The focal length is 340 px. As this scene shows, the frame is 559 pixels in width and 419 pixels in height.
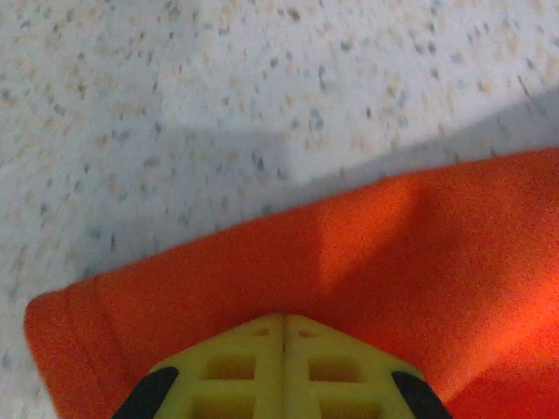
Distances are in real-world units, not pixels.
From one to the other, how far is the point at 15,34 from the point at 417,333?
0.491 feet

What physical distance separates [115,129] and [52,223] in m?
0.035

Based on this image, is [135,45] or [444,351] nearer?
[444,351]

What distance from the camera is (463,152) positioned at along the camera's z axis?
9.6 centimetres

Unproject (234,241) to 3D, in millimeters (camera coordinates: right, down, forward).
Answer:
(-12, 9, 94)

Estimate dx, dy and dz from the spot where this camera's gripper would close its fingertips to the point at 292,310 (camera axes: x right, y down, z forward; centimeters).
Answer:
(0.2, -0.7, -0.2)

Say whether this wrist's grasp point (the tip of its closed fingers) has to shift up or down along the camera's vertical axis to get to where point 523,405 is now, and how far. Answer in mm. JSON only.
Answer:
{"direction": "down", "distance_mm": 18}

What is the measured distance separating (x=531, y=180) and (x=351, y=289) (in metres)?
0.053

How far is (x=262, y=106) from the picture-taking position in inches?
3.98

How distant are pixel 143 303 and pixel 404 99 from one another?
0.093 m

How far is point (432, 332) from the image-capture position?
83mm

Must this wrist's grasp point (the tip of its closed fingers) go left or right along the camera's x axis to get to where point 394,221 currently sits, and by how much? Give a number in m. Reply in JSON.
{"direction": "right", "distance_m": 0.029}

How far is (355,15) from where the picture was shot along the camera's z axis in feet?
0.328

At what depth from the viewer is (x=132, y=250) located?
4.04 inches

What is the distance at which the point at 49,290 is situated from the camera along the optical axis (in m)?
0.104

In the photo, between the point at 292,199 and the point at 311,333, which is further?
the point at 292,199

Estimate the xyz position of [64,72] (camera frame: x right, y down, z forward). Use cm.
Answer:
(-6.8, -4.3, 10.7)

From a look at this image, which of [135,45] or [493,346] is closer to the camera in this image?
[493,346]

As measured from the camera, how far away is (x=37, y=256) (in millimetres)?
105

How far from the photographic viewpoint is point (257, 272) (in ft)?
0.302

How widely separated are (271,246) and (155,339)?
41 mm

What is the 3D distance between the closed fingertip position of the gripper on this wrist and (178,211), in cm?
4.7

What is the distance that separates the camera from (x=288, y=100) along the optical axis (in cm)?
10.0

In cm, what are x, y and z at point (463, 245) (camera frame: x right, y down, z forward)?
(4.6, 0.9, 8.4)
